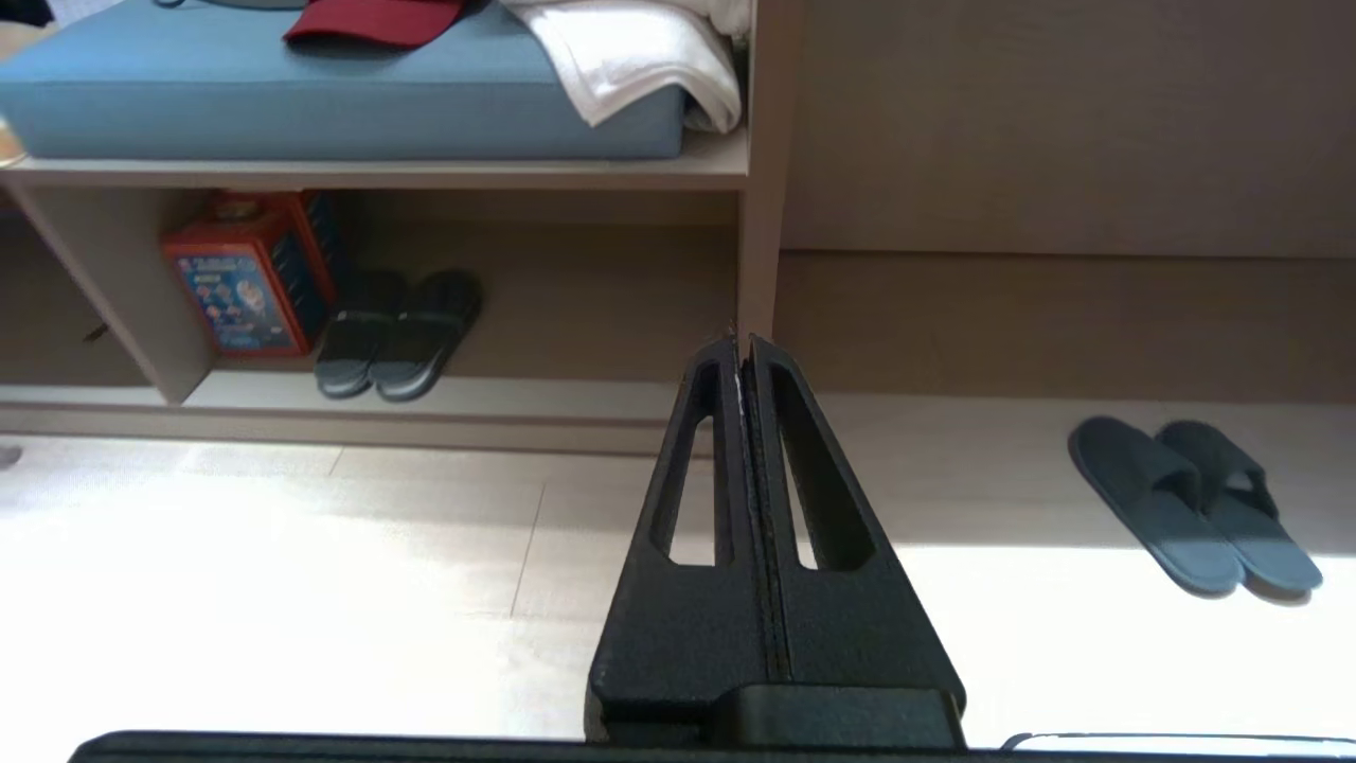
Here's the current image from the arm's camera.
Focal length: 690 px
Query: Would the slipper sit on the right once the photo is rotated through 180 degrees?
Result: No
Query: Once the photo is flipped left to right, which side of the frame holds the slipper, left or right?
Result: Left
